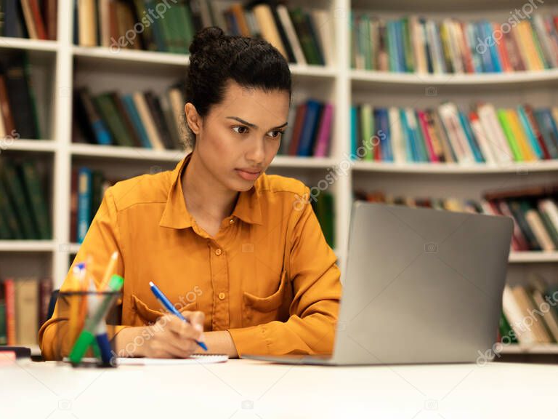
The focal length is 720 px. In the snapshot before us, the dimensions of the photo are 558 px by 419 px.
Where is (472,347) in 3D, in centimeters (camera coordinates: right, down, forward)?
(31, 22, 114)

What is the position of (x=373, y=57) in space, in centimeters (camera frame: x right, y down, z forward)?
(40, -64, 301)

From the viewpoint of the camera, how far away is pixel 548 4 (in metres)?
3.14

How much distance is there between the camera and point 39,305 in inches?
102

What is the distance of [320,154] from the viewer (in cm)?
292

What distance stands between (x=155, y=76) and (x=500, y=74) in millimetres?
1437

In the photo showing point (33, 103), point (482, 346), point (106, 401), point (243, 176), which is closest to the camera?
point (106, 401)

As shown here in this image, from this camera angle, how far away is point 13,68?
2.62 meters

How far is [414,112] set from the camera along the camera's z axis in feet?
9.82

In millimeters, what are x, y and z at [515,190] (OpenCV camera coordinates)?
(961, -75, 2891)

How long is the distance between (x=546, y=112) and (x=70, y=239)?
6.31 ft

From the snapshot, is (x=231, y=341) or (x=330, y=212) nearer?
(x=231, y=341)

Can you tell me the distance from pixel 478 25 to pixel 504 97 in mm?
378

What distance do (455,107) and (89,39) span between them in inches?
58.0

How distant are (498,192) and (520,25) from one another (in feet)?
2.29

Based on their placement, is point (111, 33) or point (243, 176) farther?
point (111, 33)

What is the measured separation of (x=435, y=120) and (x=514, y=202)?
18.4 inches

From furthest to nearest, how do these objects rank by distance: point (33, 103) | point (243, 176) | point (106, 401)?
point (33, 103)
point (243, 176)
point (106, 401)

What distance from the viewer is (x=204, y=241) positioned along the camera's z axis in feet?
5.15

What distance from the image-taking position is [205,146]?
163 cm

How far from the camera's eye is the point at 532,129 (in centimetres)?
290

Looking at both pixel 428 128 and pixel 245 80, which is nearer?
pixel 245 80

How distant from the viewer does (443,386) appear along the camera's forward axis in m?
0.78
